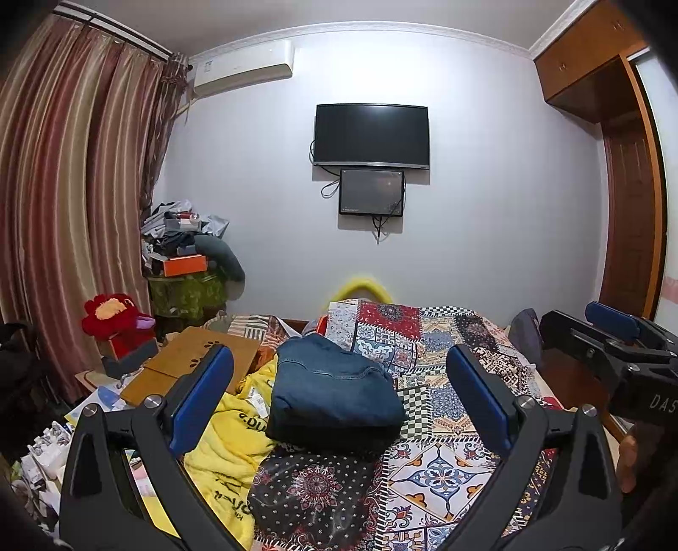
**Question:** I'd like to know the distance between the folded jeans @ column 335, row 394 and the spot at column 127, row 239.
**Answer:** 168.1 cm.

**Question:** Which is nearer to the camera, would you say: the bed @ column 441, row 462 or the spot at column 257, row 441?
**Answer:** The bed @ column 441, row 462.

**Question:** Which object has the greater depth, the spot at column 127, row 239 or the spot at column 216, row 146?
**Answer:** The spot at column 216, row 146.

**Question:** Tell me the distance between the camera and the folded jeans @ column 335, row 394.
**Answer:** 42.4 cm.

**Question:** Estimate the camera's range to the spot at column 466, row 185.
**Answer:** 148.8 cm.

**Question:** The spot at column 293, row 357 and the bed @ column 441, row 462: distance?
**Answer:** 36.7 cm.

